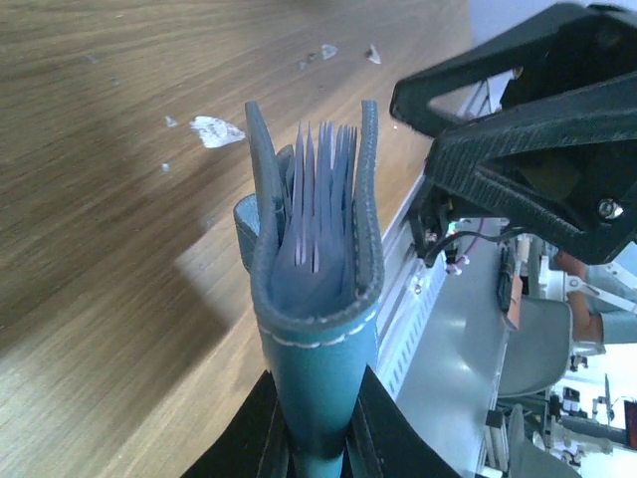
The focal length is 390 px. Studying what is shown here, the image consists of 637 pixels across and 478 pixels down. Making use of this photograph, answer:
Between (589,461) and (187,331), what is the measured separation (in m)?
3.73

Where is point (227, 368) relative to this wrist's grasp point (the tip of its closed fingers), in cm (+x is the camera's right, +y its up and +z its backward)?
(-4.1, -2.2, -8.0)

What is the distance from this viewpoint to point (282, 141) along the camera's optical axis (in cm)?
20.3

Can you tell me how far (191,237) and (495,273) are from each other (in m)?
0.67

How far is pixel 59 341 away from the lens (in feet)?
0.38

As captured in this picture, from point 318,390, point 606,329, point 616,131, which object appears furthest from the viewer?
point 606,329

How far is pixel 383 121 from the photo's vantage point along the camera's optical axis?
0.30 m

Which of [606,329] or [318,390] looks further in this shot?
[606,329]

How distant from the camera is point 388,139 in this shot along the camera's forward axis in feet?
1.03

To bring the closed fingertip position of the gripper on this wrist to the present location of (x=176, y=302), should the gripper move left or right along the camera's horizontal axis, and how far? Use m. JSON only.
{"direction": "left", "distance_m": 0.055}

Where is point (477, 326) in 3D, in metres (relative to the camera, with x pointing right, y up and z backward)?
(0.250, -0.130, -0.608)

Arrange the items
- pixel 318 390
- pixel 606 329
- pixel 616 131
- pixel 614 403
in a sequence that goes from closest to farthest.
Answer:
pixel 318 390 < pixel 616 131 < pixel 606 329 < pixel 614 403

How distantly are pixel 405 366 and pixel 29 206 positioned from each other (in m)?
0.32

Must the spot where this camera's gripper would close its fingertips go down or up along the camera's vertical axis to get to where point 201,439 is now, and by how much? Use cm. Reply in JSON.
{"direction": "down", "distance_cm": 4.9}

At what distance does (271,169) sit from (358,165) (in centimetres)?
1.8

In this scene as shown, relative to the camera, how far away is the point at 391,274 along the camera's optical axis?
32.5 centimetres

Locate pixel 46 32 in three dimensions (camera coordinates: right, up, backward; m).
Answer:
(-0.078, 0.061, -0.112)

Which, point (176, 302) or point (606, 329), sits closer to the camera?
point (176, 302)

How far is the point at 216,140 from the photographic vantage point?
0.17 m

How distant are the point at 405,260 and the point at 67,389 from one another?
0.28m

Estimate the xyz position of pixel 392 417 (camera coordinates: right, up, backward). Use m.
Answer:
(0.012, -0.029, -0.064)

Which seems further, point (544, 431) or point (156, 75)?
point (544, 431)

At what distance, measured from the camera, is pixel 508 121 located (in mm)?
113

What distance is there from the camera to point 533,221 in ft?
0.43

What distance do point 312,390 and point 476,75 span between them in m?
0.14

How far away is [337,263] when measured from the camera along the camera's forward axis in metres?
0.07

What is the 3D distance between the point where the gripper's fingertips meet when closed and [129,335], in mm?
77
